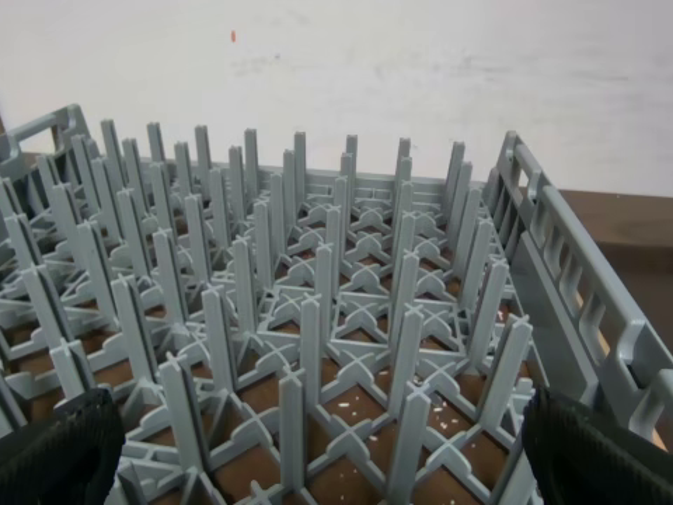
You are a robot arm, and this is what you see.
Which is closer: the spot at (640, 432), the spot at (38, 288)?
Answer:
Between the spot at (640, 432) and the spot at (38, 288), the lens is nearest to the spot at (640, 432).
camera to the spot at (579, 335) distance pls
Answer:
From the lens, the spot at (579, 335) is about 0.274 m away.
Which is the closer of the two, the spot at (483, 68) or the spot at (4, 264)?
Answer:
In the comparison between the spot at (483, 68) and the spot at (4, 264), the closer to the camera is the spot at (4, 264).
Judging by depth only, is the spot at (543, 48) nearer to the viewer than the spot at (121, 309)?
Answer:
Nope
